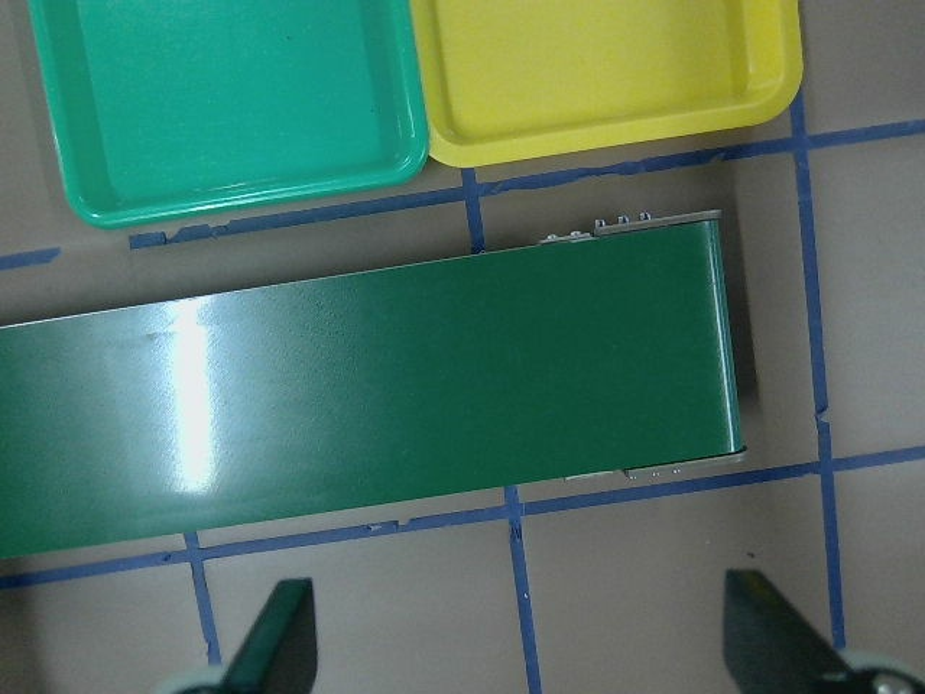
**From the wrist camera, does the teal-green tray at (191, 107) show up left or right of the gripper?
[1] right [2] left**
[2] left

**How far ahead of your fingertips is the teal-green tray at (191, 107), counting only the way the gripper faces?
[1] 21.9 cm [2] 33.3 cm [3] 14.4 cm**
[2] 33.3 cm

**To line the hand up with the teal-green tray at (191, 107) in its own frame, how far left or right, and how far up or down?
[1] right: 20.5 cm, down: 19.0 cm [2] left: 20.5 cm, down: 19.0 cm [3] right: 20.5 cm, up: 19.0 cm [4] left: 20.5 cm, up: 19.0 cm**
[4] left: 20.5 cm, up: 19.0 cm

